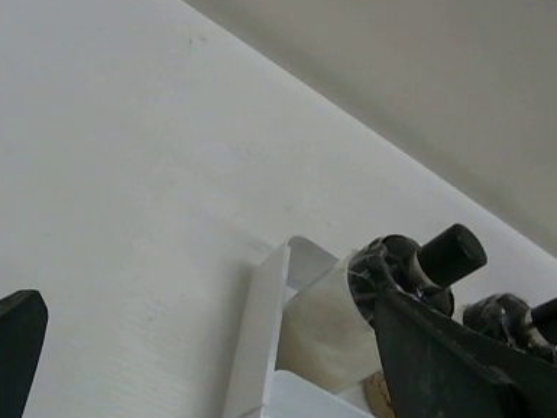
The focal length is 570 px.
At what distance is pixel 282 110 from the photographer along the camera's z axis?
0.560 m

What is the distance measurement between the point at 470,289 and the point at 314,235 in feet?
0.657

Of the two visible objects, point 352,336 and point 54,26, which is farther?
point 54,26

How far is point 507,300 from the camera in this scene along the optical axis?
1.145 ft

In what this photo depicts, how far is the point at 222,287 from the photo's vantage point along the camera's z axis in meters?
0.370

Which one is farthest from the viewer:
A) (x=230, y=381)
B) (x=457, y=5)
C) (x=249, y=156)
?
(x=457, y=5)

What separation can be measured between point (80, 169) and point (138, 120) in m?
0.080

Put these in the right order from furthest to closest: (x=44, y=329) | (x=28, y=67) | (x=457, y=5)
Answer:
(x=457, y=5)
(x=28, y=67)
(x=44, y=329)

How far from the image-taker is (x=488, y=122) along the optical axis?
0.672m

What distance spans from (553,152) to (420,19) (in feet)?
0.763

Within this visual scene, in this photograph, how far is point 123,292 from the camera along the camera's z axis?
12.53 inches

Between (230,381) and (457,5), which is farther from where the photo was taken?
(457,5)

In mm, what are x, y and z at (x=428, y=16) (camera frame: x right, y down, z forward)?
(152, -196, 603)

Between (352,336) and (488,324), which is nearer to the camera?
(352,336)

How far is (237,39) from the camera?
594mm

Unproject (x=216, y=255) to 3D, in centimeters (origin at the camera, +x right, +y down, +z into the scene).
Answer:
(-4.3, 3.2, 38.3)

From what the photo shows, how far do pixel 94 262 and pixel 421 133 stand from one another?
1.556 feet

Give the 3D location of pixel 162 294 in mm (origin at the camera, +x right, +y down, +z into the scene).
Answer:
(-70, 52, 335)

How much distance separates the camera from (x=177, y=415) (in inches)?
11.52

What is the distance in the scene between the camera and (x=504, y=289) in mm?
618

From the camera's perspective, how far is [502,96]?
0.651 meters

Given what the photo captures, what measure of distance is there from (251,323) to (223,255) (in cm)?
6.2

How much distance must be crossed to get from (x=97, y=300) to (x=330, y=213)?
0.818ft
